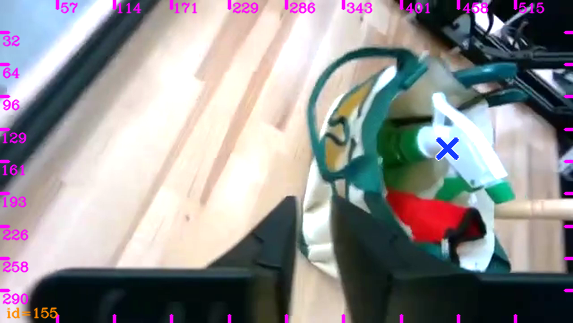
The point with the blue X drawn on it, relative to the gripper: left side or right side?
Right
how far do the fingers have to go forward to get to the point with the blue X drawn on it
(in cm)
12.2 cm
